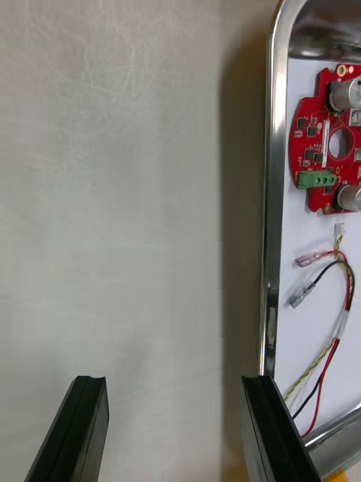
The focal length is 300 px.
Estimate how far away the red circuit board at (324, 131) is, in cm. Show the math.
Physical size ≈ 8.7 cm
Endpoints: (324, 68), (324, 213)
Size in the image = 213 - 68 = 145 px
Depth = focal length · physical size / size in the image = 300 · 8.7 / 145 = 18.0 cm
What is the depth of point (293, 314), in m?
0.221
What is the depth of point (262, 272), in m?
0.160
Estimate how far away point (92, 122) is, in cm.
13.2
